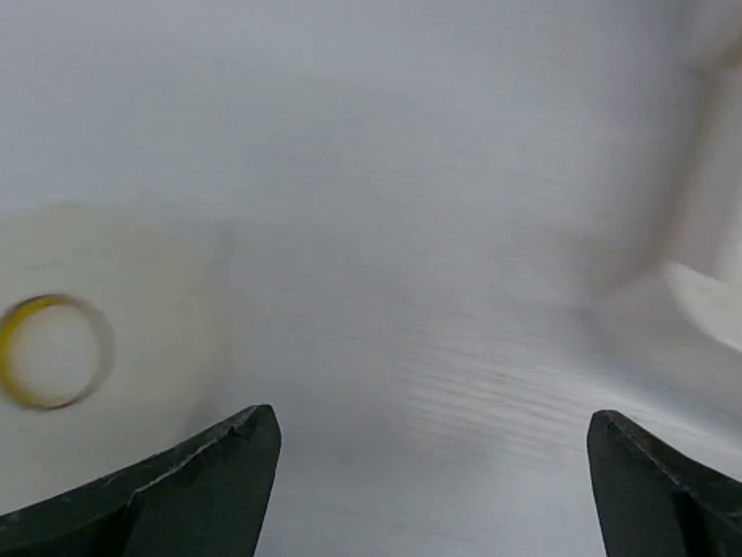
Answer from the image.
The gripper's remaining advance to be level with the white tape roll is 68 millimetres.
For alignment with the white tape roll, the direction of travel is left.
